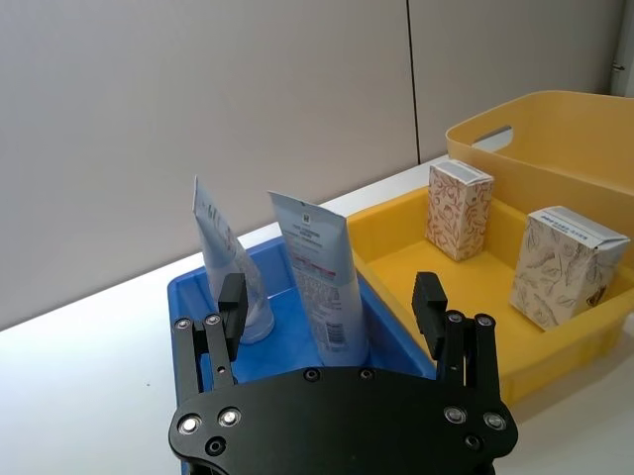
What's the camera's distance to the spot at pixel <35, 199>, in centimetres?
Around 43.4 centimetres.
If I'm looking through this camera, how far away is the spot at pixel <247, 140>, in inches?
Around 20.4 inches.
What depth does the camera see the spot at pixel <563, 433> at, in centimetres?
Around 28.2 centimetres.
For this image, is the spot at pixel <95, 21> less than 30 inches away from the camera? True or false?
True.
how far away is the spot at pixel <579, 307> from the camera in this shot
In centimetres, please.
Around 31.7 centimetres.
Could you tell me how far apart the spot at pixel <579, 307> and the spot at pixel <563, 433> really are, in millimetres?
Around 100 millimetres.
